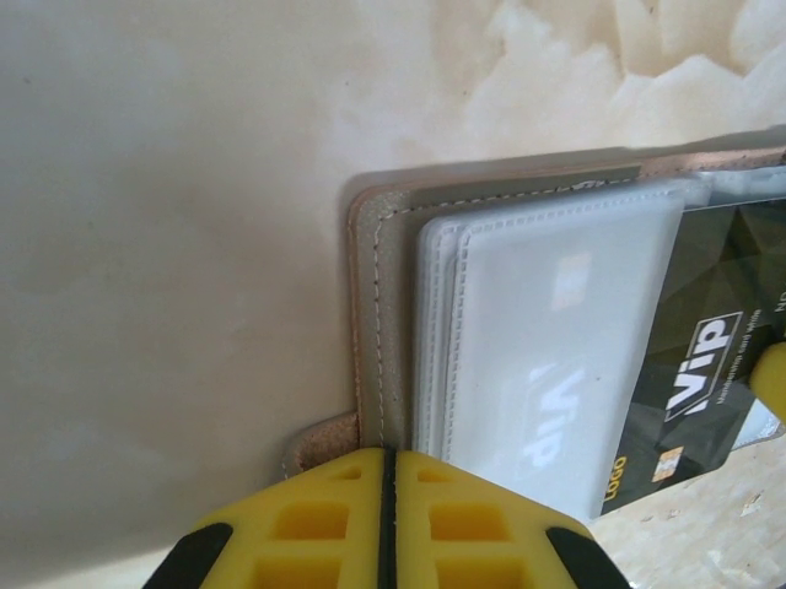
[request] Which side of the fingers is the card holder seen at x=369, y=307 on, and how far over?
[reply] 0.003 meters left
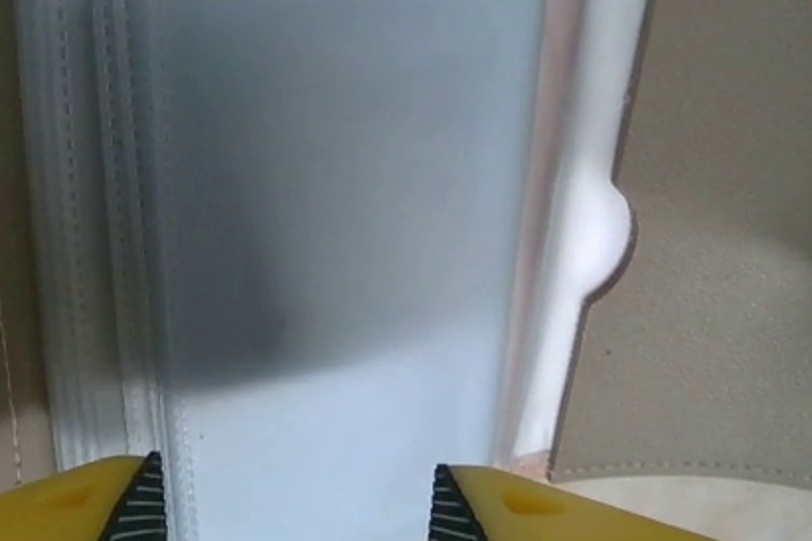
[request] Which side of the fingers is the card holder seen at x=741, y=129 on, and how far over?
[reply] 0.074 meters right
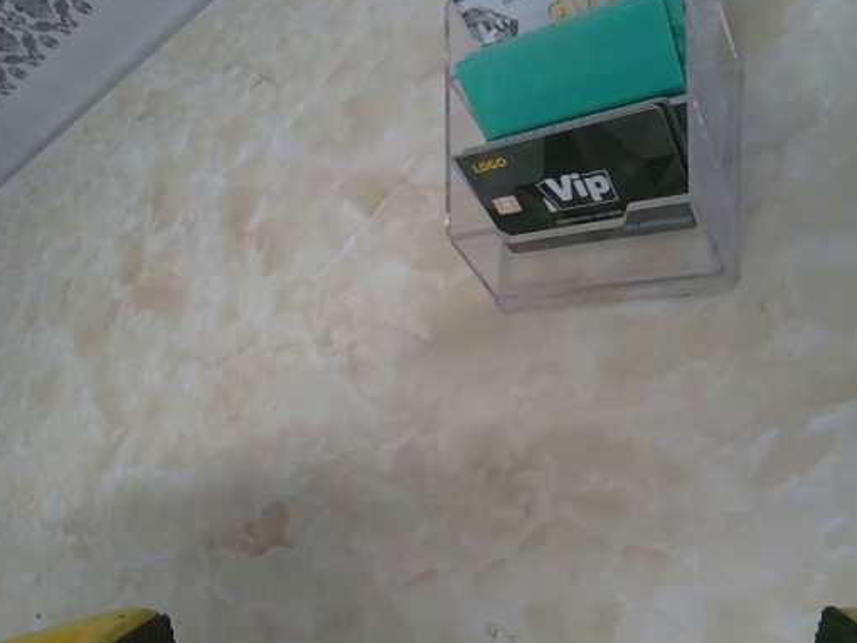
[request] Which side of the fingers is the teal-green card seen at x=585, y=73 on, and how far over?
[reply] 0.034 meters right
